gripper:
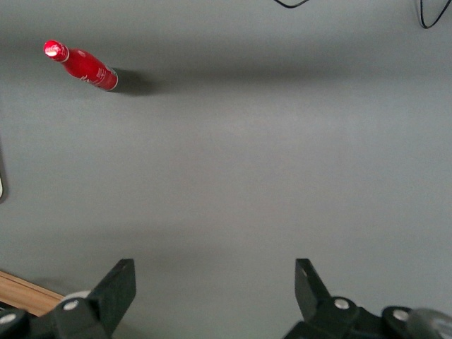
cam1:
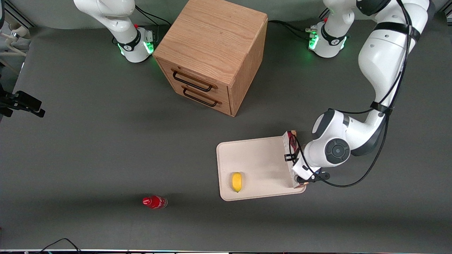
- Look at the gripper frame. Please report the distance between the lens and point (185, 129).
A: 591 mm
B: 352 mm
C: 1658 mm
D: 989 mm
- A: 591 mm
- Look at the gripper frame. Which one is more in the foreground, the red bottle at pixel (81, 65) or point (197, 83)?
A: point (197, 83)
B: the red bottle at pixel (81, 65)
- B: the red bottle at pixel (81, 65)
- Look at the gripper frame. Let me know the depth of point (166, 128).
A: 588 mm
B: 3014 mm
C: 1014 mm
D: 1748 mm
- A: 588 mm
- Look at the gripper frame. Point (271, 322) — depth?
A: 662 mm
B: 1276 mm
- A: 662 mm
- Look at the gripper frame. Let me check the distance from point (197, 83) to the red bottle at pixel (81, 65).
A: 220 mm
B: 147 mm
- A: 220 mm
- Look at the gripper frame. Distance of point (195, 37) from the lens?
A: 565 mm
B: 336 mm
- A: 565 mm
